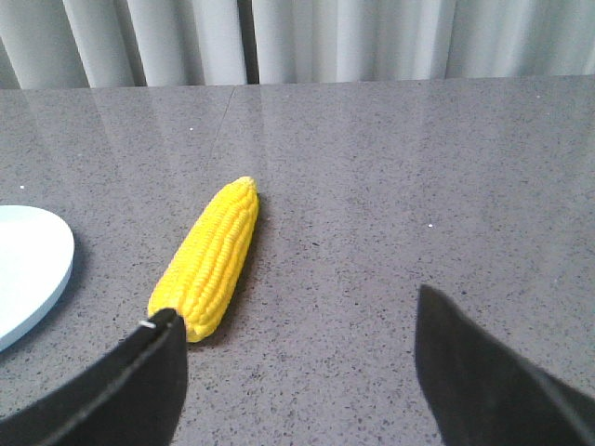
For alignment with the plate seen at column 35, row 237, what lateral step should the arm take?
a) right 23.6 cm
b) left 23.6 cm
b)
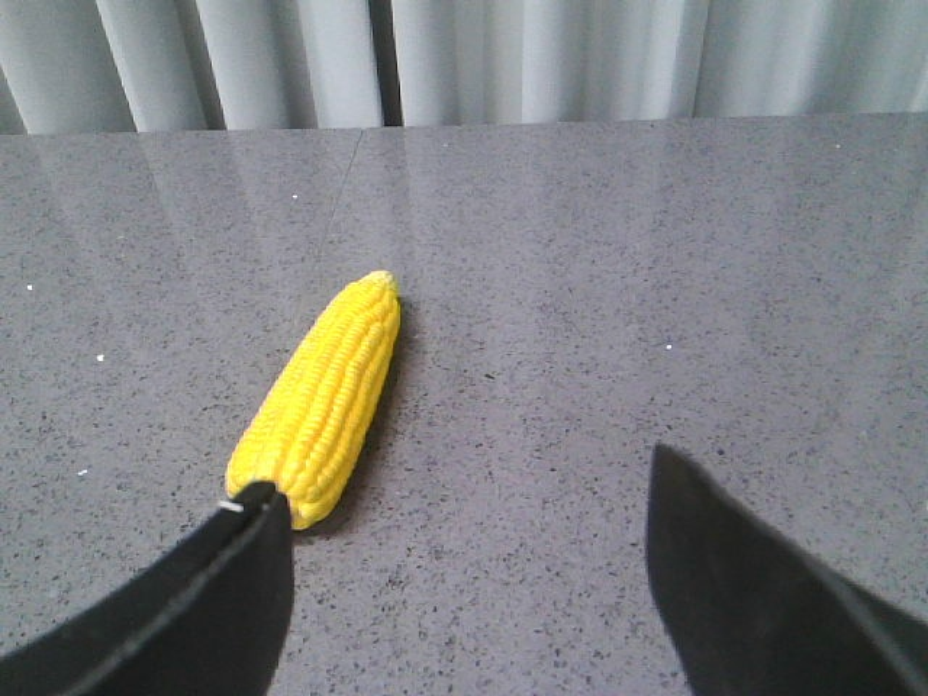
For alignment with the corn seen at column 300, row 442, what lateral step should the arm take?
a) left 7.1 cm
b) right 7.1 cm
a)
